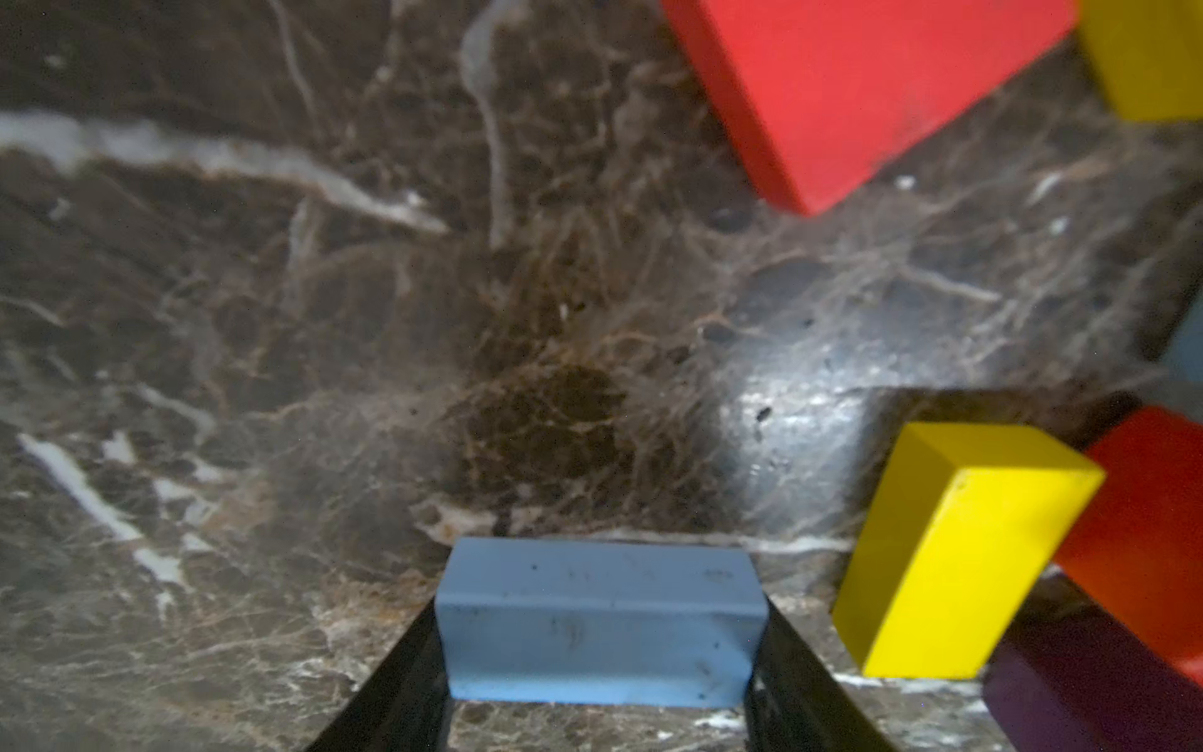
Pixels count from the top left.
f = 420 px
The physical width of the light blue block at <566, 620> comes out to 3.1 centimetres.
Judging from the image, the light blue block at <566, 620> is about 6.0 centimetres long.
